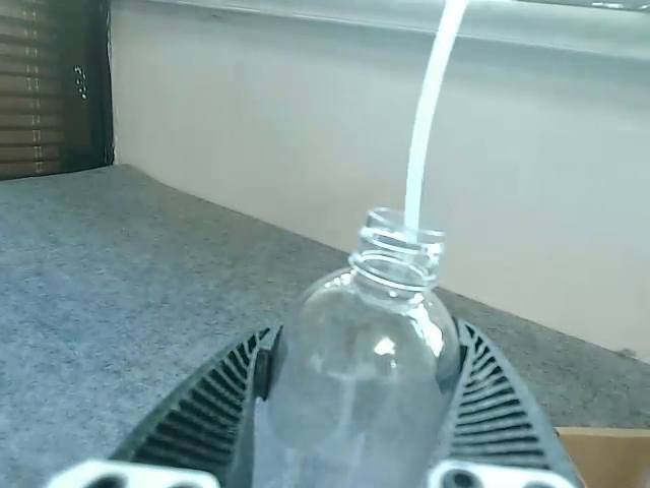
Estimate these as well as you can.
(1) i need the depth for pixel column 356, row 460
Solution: I'd say 0.099 metres.
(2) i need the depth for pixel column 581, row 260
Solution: I'd say 0.415 metres.
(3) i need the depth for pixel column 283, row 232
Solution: I'd say 0.576 metres.
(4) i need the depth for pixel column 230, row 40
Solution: I'd say 0.559 metres.
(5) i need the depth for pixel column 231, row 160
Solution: I'd say 0.609 metres.
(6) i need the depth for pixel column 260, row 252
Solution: I'd say 0.512 metres.
